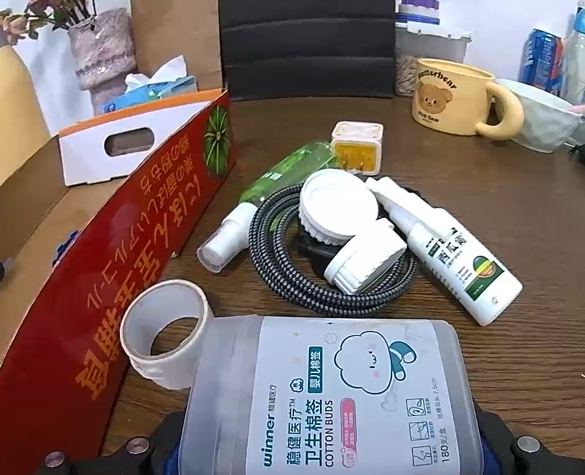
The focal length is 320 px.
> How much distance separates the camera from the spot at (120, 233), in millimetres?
136 mm or so.
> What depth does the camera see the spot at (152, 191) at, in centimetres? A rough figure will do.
Depth: 16 cm.
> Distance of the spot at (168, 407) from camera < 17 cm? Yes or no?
Yes
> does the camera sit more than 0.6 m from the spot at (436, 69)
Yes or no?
No
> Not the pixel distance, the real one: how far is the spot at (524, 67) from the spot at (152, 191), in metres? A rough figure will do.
The distance is about 0.60 m.
